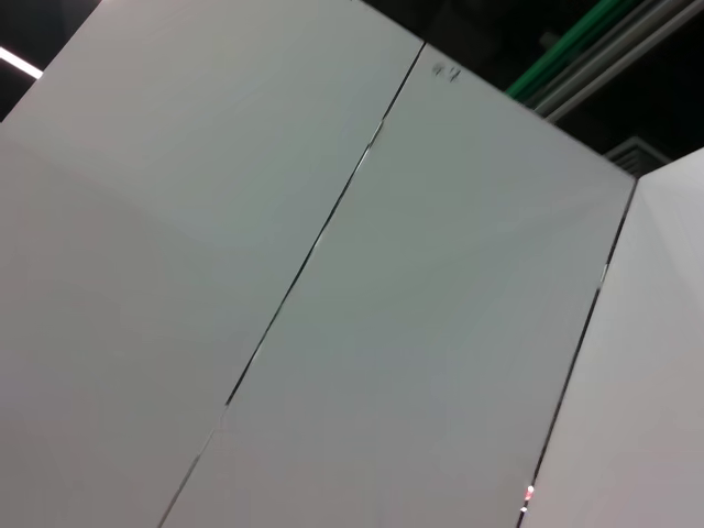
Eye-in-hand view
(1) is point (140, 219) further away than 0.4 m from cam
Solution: Yep
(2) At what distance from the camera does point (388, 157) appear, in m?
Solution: About 0.950 m
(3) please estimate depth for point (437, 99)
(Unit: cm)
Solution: About 100.4 cm
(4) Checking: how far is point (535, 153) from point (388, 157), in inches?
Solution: About 9.7 in
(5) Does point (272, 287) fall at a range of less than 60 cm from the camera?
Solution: Nope
